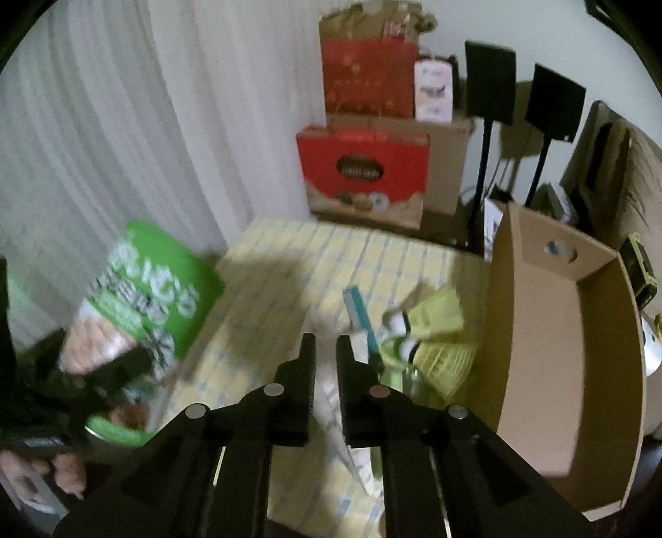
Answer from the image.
The range from the camera to point (329, 242) is 40.4 centimetres.
The range from the camera to point (307, 251) is 39.0 centimetres.
The range from the camera to point (280, 404) is 7.3 centimetres.
The range from the camera to point (302, 252) is 38.8 centimetres.
The range from the camera to point (410, 320) is 29.0 centimetres.
The range from the camera to point (535, 333) is 26.0 centimetres.
The z-distance from the camera to point (331, 388) is 24.9 centimetres.
The segment joining point (410, 320) and point (535, 333) has a length of 19.6 centimetres.
